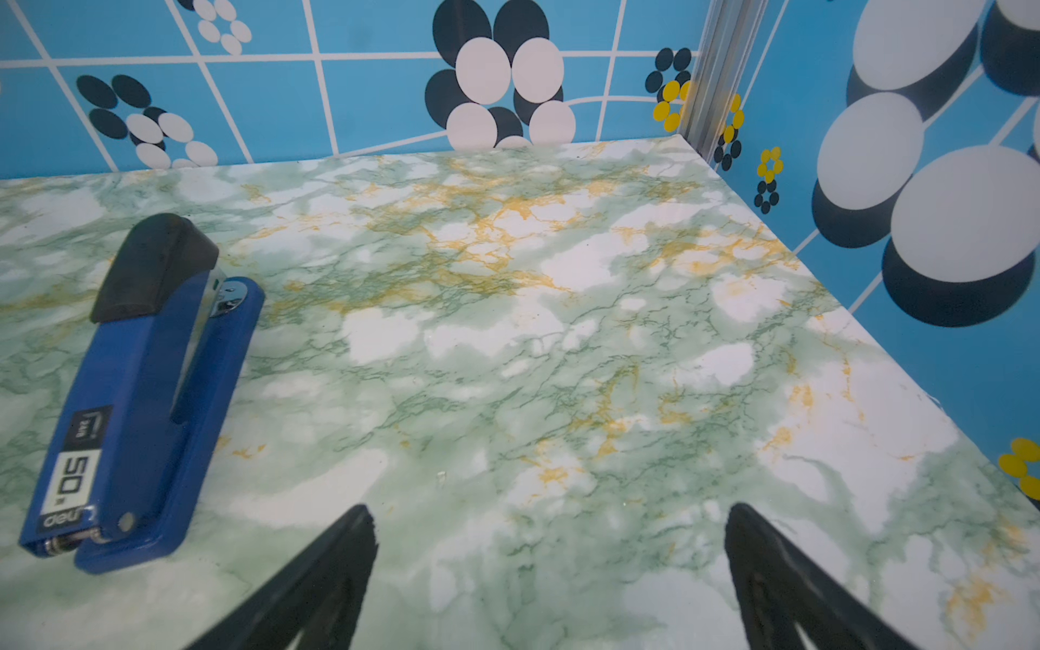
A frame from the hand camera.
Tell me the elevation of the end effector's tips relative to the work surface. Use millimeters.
71mm
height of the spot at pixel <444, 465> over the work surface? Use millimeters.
0mm
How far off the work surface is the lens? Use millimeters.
175mm
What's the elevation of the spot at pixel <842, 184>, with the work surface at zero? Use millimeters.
28mm
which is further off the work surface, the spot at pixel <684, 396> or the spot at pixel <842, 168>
the spot at pixel <842, 168>
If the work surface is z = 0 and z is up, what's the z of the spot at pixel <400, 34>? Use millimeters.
82mm
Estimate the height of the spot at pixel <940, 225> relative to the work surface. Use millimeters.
43mm
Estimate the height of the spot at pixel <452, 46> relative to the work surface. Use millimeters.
73mm
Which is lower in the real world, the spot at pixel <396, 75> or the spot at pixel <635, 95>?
the spot at pixel <635, 95>
